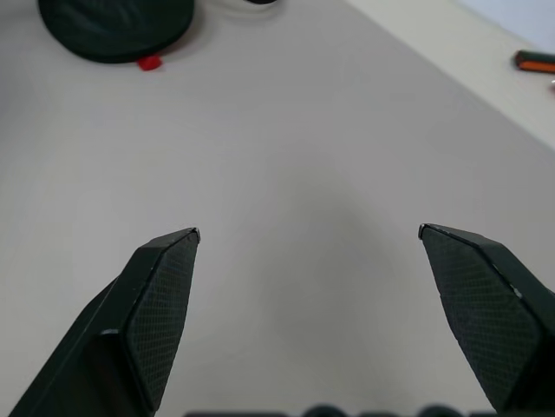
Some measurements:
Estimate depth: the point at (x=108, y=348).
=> 5.9 centimetres
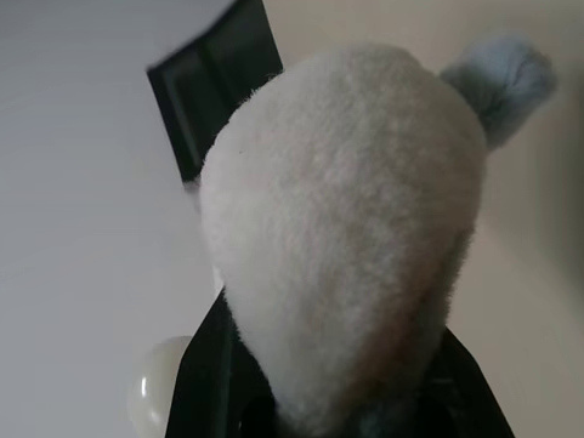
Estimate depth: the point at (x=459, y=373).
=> 6.9 centimetres
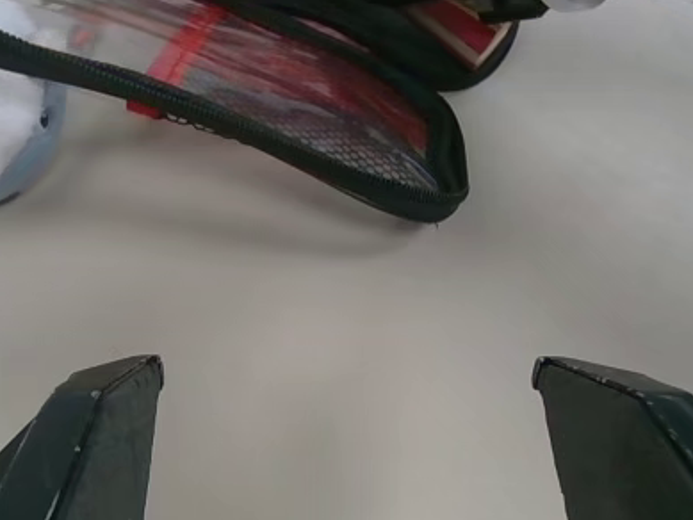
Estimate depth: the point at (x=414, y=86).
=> 30.0 centimetres
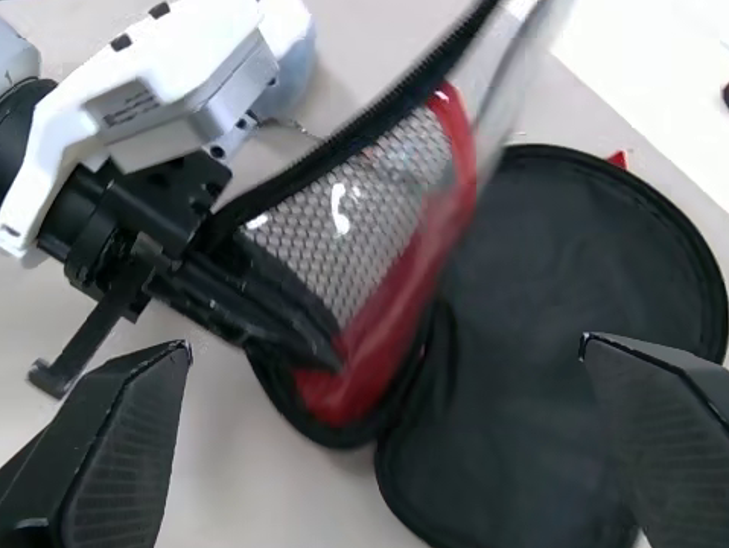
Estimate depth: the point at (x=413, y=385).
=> 28.1 centimetres
